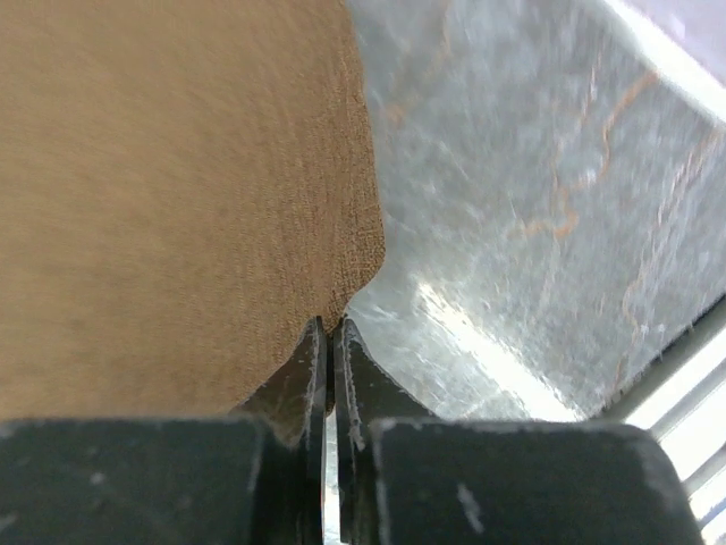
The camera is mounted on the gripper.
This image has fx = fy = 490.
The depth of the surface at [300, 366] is 103 mm.
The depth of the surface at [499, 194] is 248 mm.
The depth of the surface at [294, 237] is 235 mm.
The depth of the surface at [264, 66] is 234 mm.
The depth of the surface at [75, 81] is 242 mm.
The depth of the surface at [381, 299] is 251 mm.
